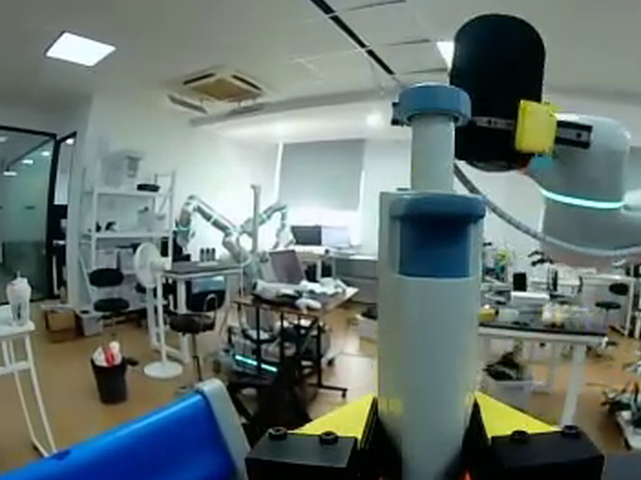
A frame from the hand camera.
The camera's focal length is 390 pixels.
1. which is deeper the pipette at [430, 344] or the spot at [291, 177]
The spot at [291, 177].
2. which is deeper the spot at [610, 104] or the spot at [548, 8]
The spot at [610, 104].
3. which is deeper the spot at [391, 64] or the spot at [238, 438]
The spot at [391, 64].
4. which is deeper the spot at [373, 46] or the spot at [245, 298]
The spot at [373, 46].
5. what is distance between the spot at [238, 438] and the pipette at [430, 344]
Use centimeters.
About 25 cm.
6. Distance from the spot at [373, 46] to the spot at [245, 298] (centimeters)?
About 218 cm.
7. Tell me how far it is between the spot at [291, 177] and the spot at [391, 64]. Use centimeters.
About 343 cm.
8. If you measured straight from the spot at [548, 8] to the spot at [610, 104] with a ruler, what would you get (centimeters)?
About 165 cm.
